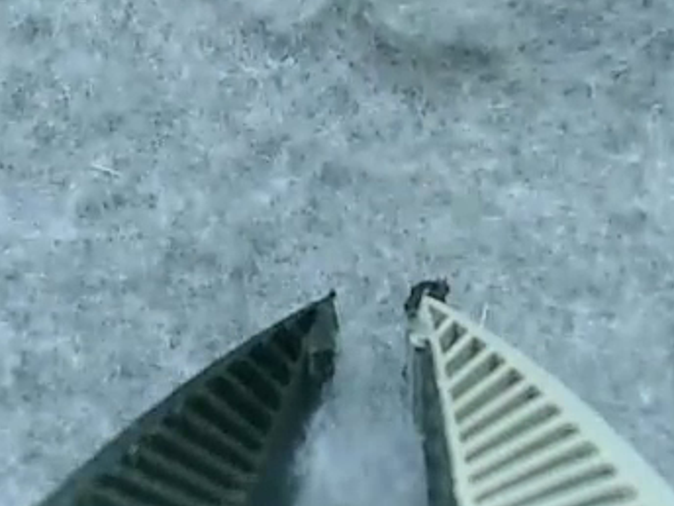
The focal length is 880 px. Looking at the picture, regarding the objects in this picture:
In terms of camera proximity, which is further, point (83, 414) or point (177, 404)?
point (83, 414)

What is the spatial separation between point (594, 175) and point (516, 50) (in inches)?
0.87

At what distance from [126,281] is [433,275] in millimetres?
51

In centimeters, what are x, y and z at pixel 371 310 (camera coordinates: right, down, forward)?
(0.5, 0.9, 13.7)

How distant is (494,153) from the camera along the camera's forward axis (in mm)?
131

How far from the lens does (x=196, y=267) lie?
0.471 feet

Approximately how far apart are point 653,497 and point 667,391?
4.0 cm

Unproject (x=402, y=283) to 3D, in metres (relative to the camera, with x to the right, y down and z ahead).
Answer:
(0.010, 0.005, 0.136)

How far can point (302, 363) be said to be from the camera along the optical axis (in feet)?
0.393

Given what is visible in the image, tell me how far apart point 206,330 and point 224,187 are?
23 mm

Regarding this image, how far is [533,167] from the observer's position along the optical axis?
0.426 feet

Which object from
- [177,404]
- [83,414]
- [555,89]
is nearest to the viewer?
[177,404]

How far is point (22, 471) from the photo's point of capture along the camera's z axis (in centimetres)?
15.3

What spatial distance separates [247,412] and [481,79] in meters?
0.060

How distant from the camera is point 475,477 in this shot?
95mm

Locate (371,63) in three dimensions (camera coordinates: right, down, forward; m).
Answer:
(0.005, -0.029, 0.135)

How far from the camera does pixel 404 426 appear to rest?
0.136 metres

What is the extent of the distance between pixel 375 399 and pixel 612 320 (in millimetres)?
37

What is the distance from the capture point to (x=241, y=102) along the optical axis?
5.55 inches

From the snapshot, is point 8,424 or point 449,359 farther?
point 8,424

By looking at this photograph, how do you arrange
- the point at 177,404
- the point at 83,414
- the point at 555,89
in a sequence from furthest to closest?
the point at 83,414
the point at 555,89
the point at 177,404

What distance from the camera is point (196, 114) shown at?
0.469 feet

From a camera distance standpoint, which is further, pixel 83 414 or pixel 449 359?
pixel 83 414
